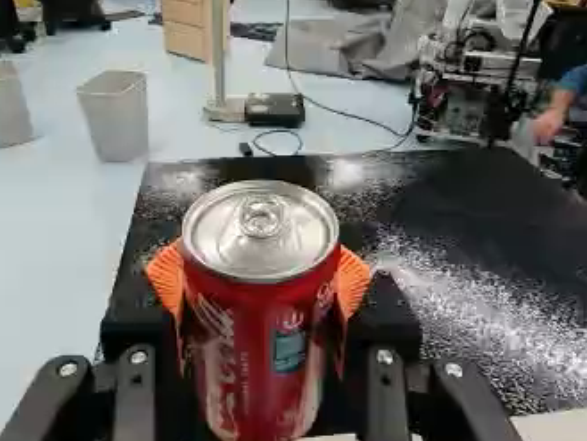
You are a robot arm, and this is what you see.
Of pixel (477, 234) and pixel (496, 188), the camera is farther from pixel (496, 188).
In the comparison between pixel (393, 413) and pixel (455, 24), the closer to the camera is pixel (393, 413).
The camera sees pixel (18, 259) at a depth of 1.45m.
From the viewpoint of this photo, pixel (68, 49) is 3.67m away.
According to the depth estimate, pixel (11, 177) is 1.87m from the camera.
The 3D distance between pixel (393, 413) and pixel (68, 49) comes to 4.44m.
